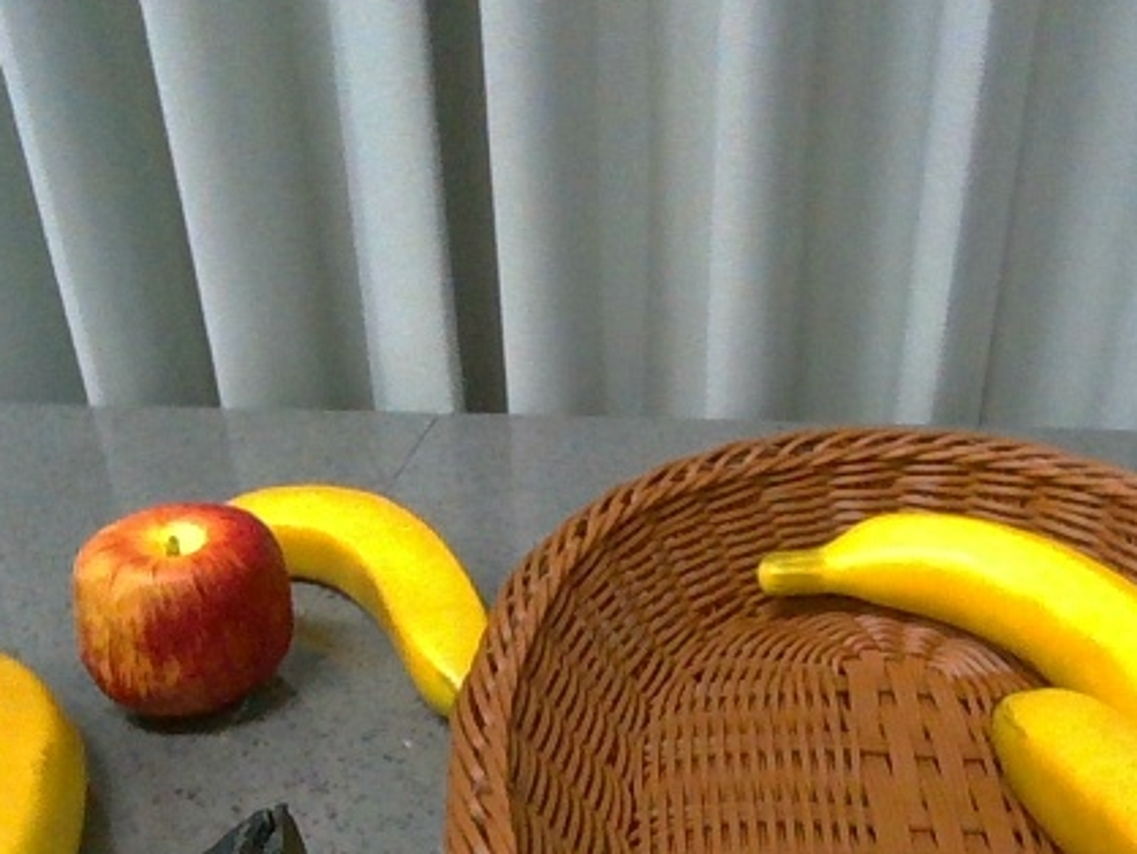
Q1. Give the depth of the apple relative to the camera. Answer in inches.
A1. Approximately 13.8 in.

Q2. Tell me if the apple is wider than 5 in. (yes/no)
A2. No.

